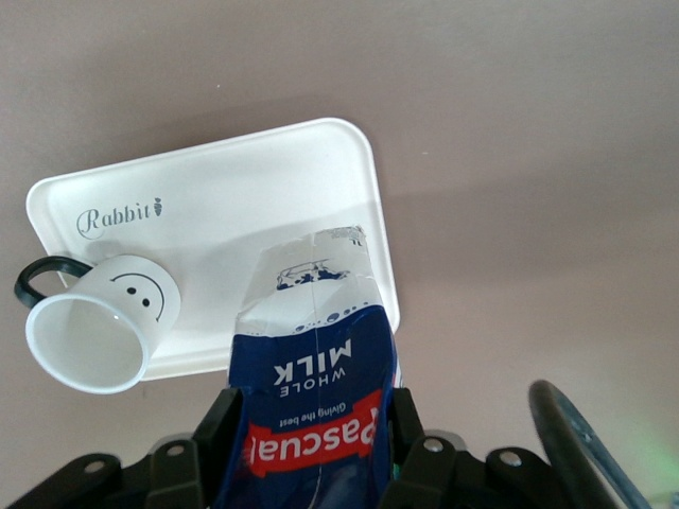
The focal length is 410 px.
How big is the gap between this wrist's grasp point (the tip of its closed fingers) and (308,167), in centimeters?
21.9

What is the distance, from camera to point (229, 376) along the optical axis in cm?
14.8

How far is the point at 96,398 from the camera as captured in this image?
0.450 m

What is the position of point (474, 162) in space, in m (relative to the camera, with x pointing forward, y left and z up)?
(0.341, -0.110, 0.078)

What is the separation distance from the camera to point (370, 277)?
0.601 feet

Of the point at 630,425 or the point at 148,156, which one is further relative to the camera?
the point at 630,425

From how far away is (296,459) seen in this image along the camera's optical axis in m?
0.119

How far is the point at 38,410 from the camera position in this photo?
18.06 inches

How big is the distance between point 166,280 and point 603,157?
0.391 metres

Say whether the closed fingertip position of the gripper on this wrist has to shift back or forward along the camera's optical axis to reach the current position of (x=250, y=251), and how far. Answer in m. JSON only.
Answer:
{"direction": "forward", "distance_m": 0.206}

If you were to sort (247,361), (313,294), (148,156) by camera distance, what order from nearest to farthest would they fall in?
1. (247,361)
2. (313,294)
3. (148,156)

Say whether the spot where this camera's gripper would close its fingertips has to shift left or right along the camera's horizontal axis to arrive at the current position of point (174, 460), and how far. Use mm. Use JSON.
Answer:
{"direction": "left", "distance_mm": 33}

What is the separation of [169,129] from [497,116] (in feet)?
0.872

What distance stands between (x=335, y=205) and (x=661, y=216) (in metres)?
0.285

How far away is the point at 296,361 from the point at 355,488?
1.84 inches

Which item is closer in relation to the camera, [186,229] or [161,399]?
[186,229]

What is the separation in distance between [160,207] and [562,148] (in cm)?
34.2

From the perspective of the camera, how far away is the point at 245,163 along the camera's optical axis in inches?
13.30

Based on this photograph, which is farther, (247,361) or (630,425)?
(630,425)

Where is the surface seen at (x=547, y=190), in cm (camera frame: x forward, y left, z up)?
(34.9, -17.6, 5.6)

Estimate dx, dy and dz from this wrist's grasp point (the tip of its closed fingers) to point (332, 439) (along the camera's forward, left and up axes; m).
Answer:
(-0.043, -0.008, 0.006)

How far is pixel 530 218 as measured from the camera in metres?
0.360

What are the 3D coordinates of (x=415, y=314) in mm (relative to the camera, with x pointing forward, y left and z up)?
(403, -72, -57)

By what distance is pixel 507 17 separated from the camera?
0.298 meters

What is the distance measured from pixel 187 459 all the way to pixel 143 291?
26.5 cm

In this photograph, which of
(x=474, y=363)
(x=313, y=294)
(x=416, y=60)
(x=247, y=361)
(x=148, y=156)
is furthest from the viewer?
(x=474, y=363)

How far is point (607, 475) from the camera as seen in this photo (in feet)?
0.456
